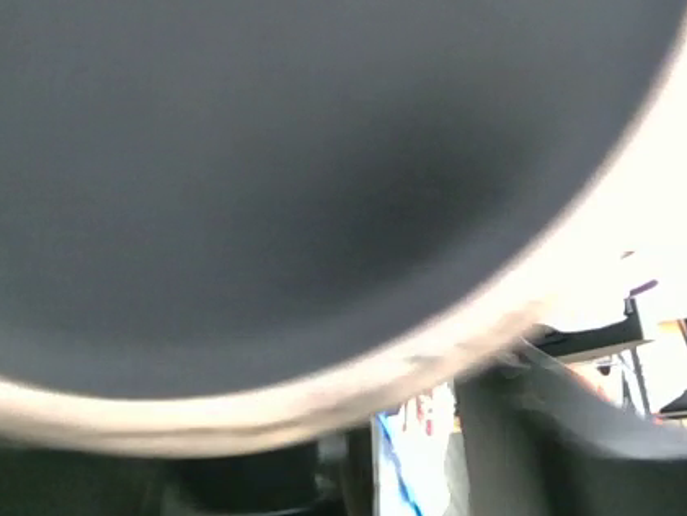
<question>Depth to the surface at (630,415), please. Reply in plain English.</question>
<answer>Depth: 0.072 m.</answer>
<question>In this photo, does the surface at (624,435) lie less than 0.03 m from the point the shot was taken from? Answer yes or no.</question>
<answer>no</answer>
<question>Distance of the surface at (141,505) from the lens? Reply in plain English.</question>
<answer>Estimated at 0.063 m.</answer>
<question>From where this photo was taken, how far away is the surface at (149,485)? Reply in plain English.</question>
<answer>Around 0.065 m.</answer>
